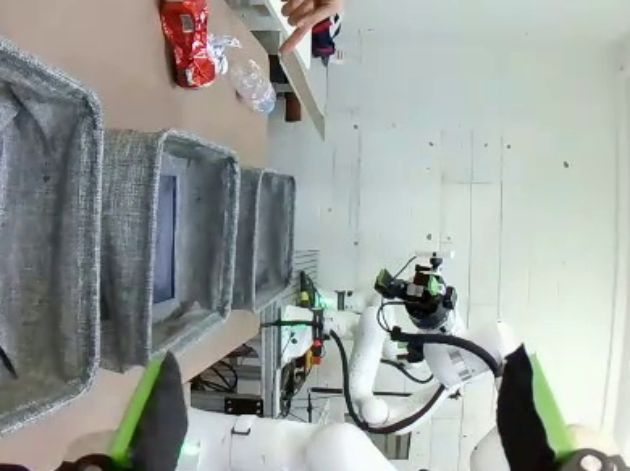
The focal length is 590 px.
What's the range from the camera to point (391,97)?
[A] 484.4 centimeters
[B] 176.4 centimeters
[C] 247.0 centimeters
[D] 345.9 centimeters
D
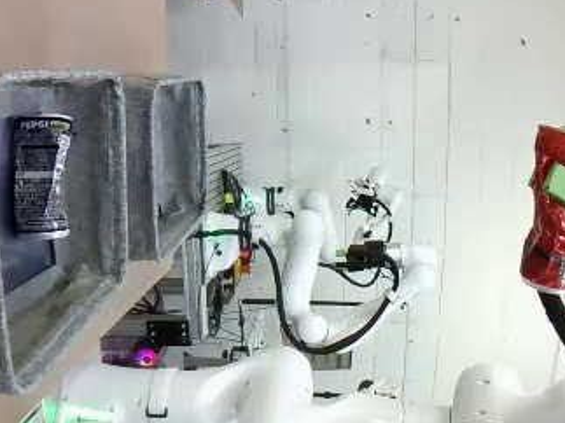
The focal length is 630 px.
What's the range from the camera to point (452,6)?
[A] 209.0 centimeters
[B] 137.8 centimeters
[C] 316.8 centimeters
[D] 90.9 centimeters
C
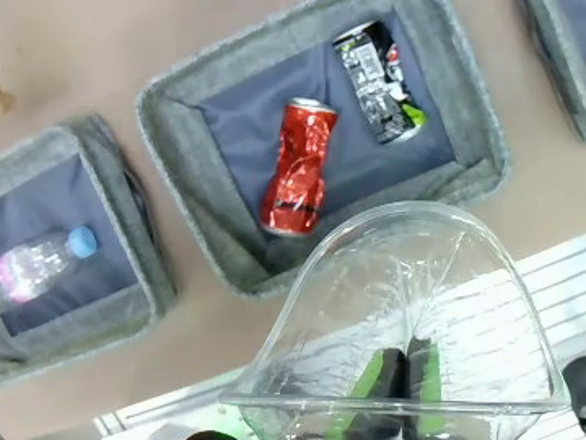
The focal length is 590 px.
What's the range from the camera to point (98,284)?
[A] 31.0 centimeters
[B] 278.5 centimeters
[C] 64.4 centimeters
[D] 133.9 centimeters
C
